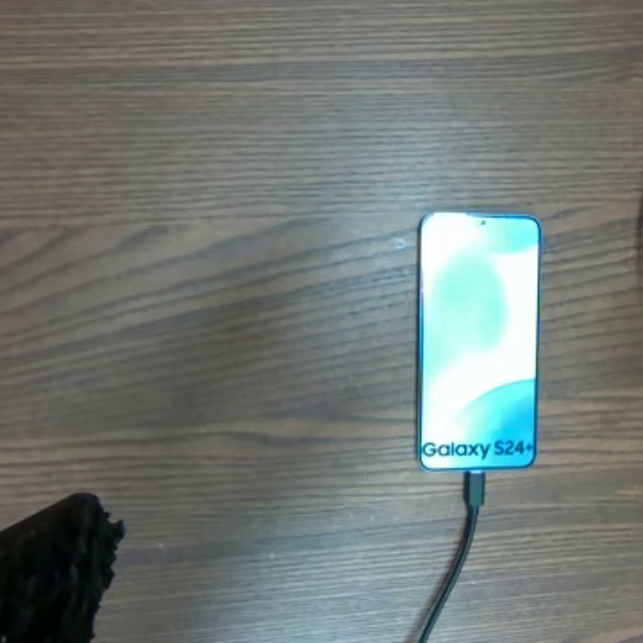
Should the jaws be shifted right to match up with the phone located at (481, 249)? Yes
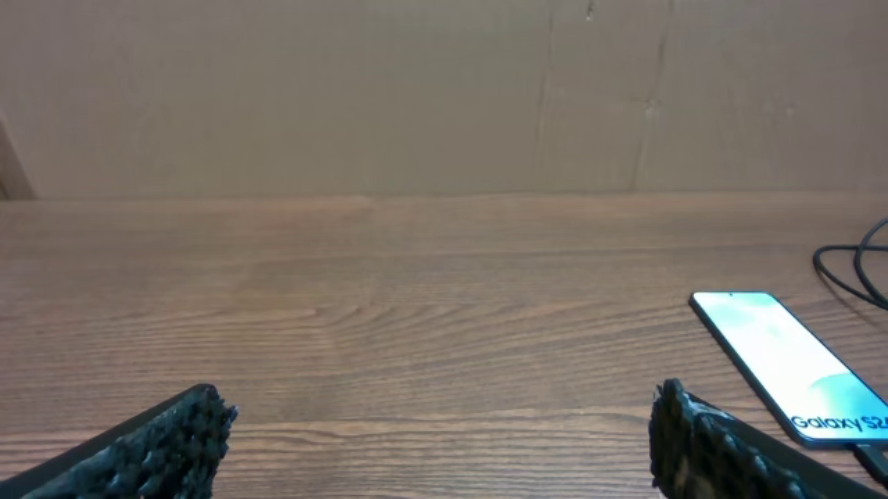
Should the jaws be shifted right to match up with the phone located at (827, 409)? Yes
